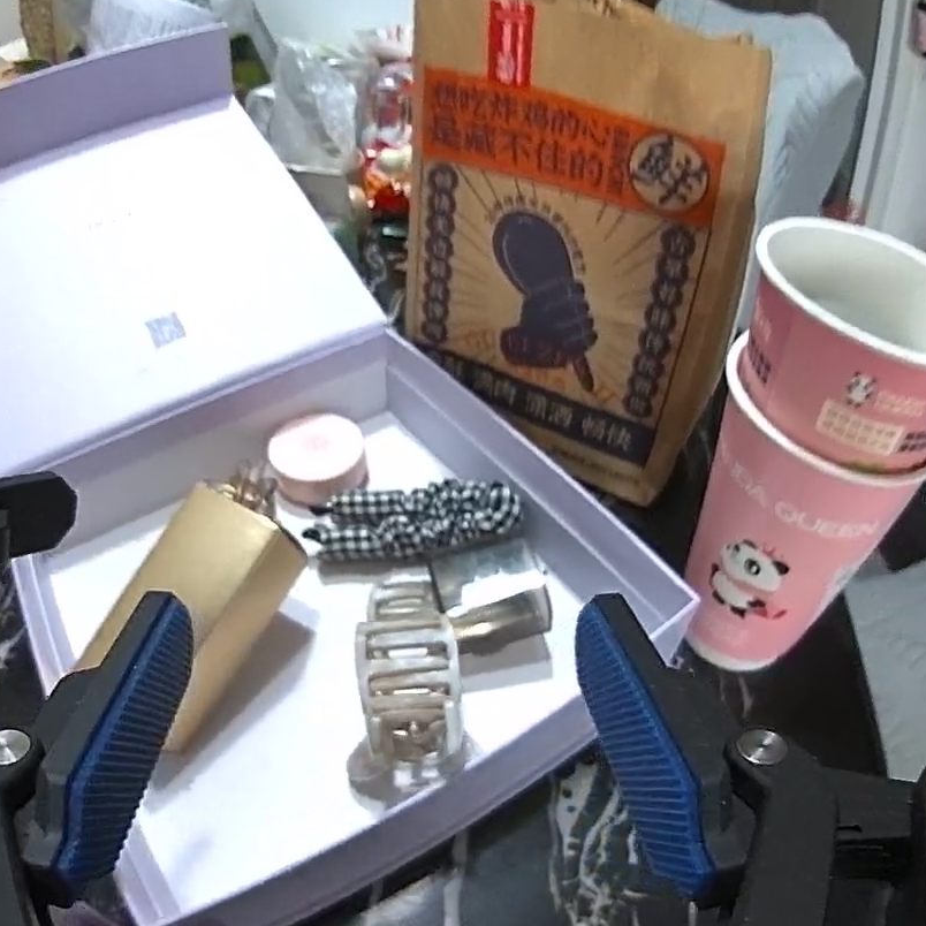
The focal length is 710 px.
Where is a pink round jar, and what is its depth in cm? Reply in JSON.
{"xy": [316, 460], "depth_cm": 35.8}
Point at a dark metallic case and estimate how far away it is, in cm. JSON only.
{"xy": [498, 601], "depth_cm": 28.1}
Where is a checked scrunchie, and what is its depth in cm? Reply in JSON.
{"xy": [423, 521], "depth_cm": 32.8}
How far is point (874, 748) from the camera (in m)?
0.23
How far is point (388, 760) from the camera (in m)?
0.24
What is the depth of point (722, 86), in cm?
22.1
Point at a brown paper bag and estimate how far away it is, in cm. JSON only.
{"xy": [572, 227], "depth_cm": 29.8}
